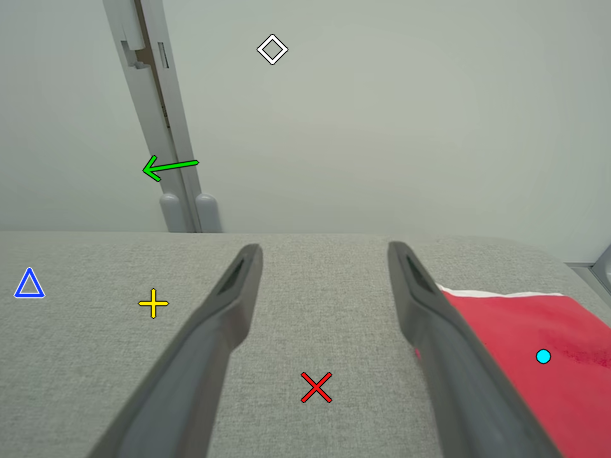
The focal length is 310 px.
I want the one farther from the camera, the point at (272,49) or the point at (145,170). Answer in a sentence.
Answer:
The point at (145,170) is the farther one.
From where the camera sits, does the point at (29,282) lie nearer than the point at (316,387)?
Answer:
no
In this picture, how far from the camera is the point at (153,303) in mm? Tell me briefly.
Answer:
Close to 260 mm.
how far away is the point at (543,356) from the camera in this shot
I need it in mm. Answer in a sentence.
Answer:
Its depth is about 193 mm.
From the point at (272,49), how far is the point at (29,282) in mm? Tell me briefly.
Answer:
Best guess: 406 mm.
